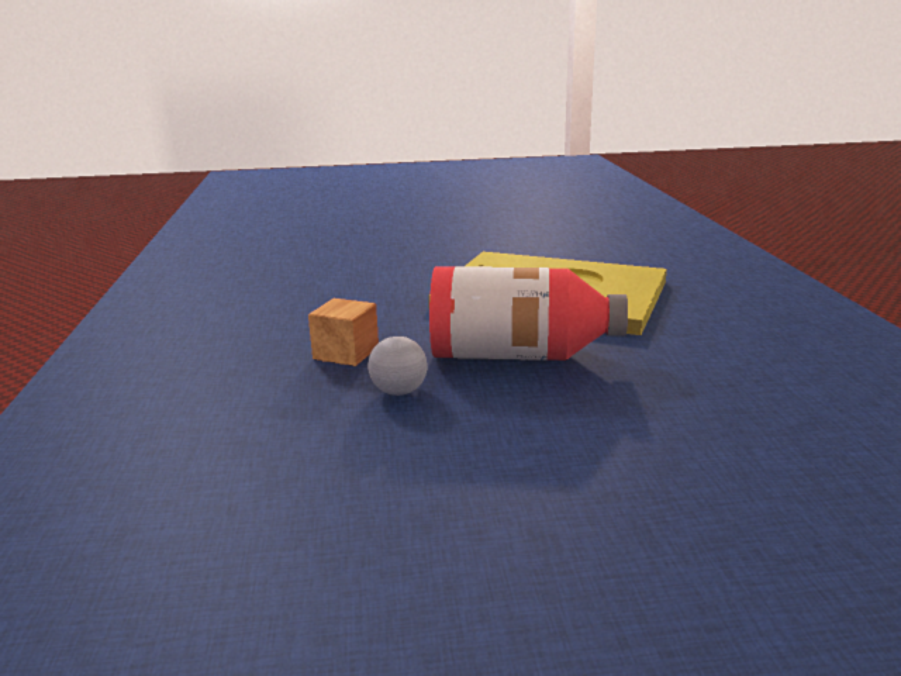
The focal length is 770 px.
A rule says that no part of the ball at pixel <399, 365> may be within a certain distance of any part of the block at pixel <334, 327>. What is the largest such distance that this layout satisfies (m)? Approximately 0.035 m.
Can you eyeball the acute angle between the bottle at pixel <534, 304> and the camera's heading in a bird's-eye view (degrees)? Approximately 84°.
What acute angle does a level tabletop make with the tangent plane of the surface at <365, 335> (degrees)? Approximately 90°.
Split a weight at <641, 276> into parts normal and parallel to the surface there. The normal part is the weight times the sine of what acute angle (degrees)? Approximately 90°.
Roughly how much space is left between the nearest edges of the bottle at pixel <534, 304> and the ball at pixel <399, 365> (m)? Approximately 0.018 m.
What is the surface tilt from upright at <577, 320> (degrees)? Approximately 10°.
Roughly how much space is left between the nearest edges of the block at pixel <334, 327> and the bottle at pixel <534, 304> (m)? Approximately 0.046 m.
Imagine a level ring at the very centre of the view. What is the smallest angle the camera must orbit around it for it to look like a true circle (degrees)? Approximately 67°.
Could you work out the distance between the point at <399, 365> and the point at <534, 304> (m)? Approximately 0.105 m.
